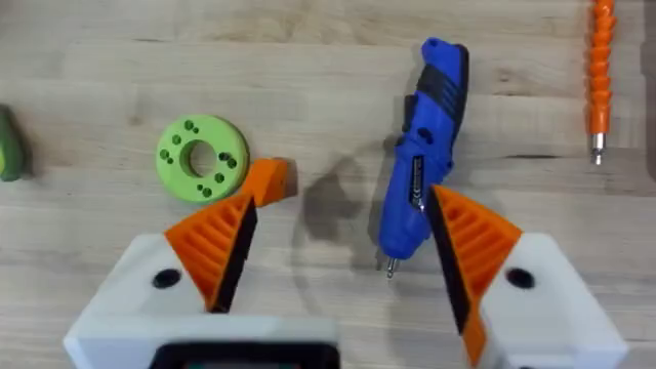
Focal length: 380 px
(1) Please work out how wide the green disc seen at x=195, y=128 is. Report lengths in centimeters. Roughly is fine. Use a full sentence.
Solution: Width-wise, the green disc seen at x=195, y=128 comes in at 9 centimeters.
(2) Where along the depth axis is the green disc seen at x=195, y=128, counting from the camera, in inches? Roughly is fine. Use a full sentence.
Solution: The distance from the camera to the green disc seen at x=195, y=128 is 15 inches.
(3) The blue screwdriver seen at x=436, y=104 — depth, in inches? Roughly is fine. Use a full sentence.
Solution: The distance between the lens and the blue screwdriver seen at x=436, y=104 is 13 inches.
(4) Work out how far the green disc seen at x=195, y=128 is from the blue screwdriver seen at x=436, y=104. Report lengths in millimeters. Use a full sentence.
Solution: The segment joining the green disc seen at x=195, y=128 and the blue screwdriver seen at x=436, y=104 has a length of 232 millimeters.
